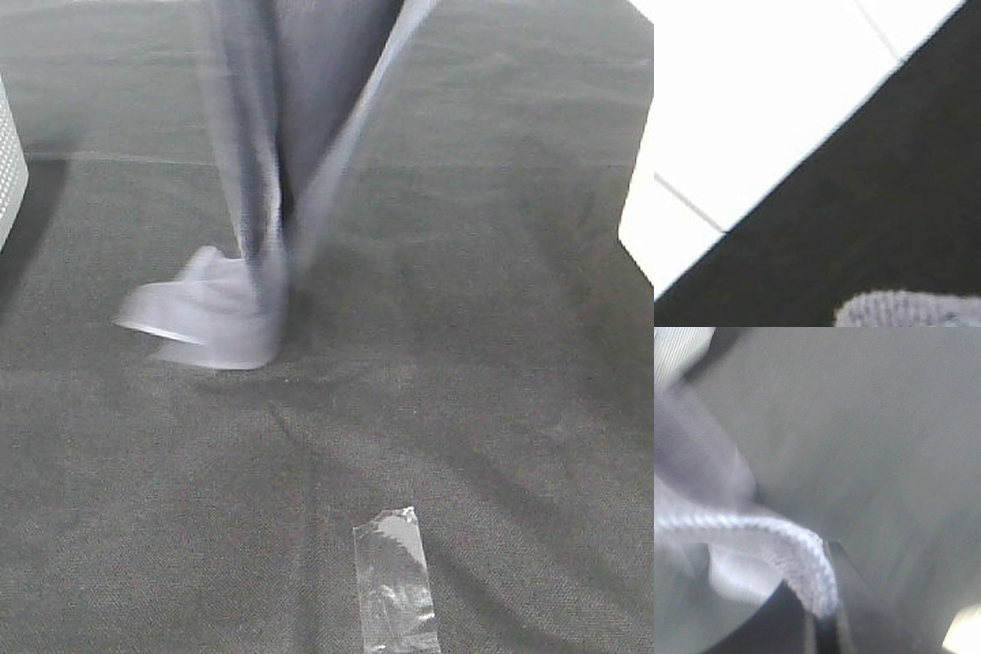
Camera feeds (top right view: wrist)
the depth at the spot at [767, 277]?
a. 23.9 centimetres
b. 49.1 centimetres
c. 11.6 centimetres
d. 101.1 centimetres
d.
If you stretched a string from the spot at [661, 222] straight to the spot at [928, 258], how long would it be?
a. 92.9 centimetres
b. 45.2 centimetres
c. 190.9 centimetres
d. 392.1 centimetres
b.
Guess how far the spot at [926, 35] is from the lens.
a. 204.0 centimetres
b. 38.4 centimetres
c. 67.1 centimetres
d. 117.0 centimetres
d.
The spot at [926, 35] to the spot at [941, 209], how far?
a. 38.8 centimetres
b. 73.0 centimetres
a.
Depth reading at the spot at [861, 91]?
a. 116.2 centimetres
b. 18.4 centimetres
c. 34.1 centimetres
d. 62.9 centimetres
a.
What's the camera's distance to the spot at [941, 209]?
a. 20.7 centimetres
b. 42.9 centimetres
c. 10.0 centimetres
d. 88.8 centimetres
d.
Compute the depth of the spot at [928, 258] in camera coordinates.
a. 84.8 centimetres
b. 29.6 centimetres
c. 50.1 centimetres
a.
